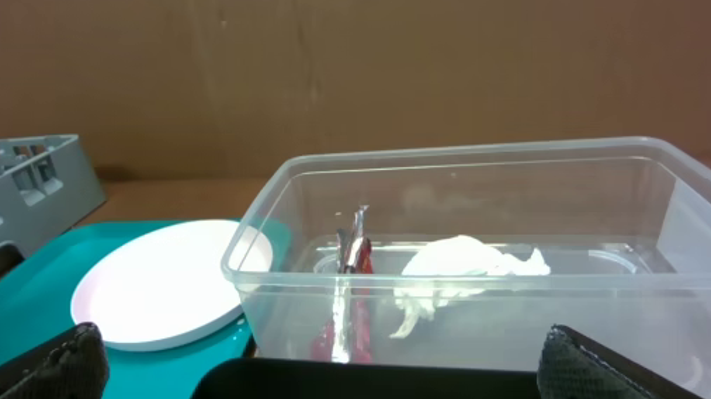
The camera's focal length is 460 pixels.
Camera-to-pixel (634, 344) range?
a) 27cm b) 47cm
a
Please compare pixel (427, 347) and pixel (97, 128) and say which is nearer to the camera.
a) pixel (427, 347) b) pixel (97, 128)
a
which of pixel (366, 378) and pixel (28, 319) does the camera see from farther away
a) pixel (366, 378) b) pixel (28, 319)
b
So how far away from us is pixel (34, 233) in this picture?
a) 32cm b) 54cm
b
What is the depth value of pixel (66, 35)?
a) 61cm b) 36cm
a
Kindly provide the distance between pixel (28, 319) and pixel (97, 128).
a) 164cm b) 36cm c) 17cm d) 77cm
b
